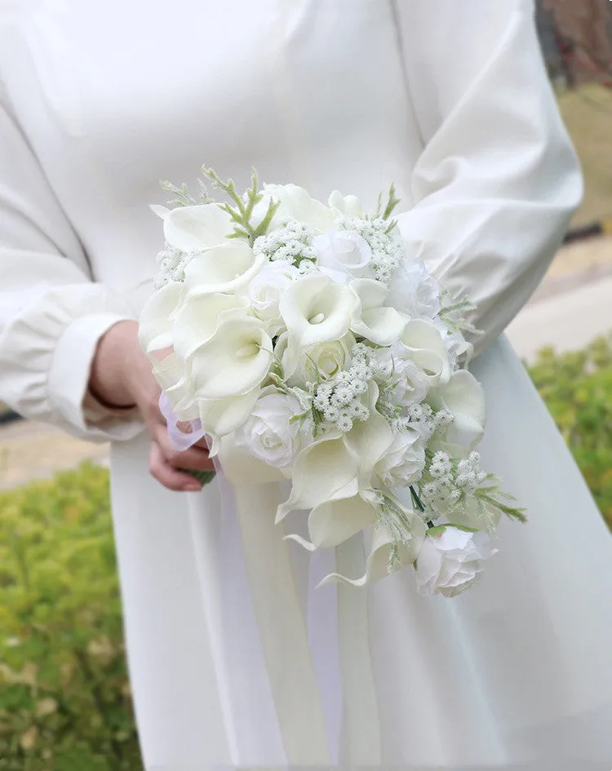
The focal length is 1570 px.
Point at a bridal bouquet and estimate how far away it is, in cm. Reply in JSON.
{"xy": [326, 374], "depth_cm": 96.7}
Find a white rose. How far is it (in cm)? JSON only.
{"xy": [451, 561], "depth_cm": 98.9}
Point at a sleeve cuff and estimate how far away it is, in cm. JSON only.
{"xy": [78, 380], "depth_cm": 126.3}
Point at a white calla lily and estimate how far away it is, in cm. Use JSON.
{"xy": [384, 552], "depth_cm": 99.3}
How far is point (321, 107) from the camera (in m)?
1.270
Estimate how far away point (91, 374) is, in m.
1.268
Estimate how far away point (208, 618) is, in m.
1.335
